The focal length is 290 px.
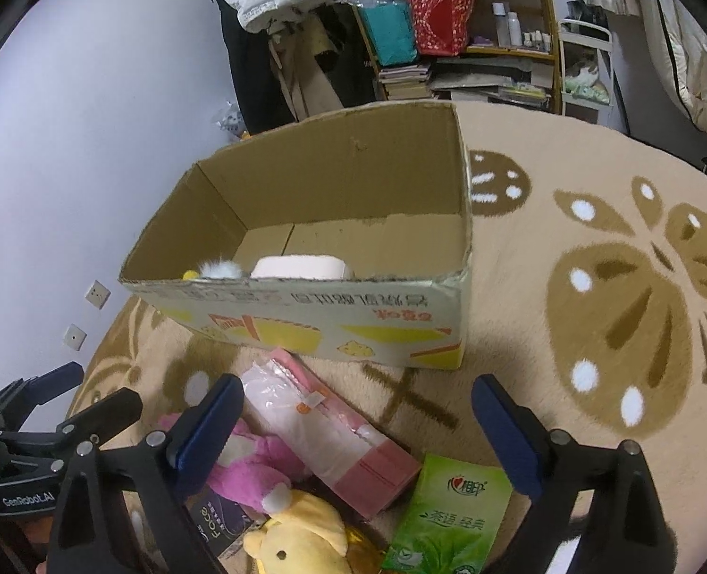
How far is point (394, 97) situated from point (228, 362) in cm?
111.3

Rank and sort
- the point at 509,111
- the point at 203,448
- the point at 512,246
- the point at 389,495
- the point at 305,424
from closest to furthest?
the point at 203,448 → the point at 389,495 → the point at 305,424 → the point at 512,246 → the point at 509,111

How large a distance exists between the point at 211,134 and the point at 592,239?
1316 millimetres

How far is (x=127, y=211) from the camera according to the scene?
844 mm

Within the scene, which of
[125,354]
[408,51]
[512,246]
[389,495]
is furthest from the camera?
[408,51]

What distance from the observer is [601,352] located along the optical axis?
143 mm

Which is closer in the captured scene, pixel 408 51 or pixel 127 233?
pixel 408 51

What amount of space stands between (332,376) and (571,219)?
24.9 centimetres

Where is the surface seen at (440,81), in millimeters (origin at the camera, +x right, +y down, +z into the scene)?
(319, -772, 857)

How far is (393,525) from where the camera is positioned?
130 millimetres

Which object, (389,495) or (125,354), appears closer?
(389,495)

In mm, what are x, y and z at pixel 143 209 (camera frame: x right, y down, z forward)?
(-831, -311, 902)

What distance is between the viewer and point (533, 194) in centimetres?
23.5

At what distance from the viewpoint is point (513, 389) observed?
6.15 inches

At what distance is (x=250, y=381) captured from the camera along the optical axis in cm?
18.7

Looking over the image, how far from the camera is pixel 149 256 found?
0.204 m

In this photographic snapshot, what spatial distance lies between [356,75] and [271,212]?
1.057m

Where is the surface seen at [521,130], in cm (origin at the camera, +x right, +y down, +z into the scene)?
(22.7, -21.6, 30.7)

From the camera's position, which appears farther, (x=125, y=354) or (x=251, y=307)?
(x=125, y=354)

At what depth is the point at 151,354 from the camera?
27.2 centimetres

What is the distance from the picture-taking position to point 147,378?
25.5 centimetres

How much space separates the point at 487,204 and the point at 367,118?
0.448 feet

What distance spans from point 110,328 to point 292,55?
1.053 metres
